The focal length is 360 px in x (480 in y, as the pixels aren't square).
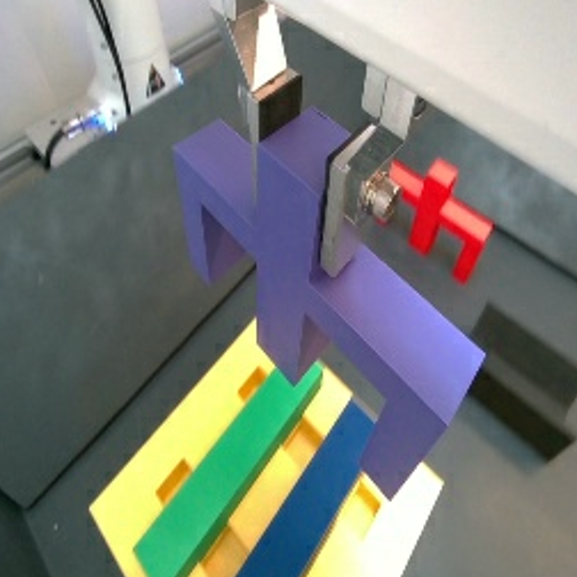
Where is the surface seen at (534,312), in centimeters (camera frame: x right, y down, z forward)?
(33.7, 2.5, 49.3)

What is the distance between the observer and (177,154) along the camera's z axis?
0.616 ft

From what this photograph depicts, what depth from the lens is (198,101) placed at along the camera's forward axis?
467 millimetres

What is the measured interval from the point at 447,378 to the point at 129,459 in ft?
1.204

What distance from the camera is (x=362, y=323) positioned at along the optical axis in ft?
0.469

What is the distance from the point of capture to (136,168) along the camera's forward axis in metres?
0.422

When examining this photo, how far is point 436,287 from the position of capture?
20.19 inches

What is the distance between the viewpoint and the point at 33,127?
0.686m

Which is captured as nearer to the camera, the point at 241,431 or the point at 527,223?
the point at 241,431

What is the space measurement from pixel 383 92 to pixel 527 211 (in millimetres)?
551

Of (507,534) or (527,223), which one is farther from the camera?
(527,223)

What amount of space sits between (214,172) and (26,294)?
0.295 m

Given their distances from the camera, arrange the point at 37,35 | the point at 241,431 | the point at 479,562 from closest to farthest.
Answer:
the point at 241,431, the point at 479,562, the point at 37,35

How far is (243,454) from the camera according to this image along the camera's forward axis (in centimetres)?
31.4

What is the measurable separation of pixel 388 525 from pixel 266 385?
0.466 ft

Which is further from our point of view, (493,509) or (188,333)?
(188,333)

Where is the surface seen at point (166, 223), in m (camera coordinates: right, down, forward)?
(-0.152, -0.061, 0.443)

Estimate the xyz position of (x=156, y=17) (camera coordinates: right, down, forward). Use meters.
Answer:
(-0.194, -0.300, 0.522)

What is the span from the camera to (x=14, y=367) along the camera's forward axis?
35.2cm

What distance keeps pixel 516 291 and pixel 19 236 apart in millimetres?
618

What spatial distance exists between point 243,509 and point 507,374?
33.9cm

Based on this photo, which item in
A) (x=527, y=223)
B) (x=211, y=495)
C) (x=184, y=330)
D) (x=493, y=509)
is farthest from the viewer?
(x=527, y=223)

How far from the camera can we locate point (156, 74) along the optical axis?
55.0cm
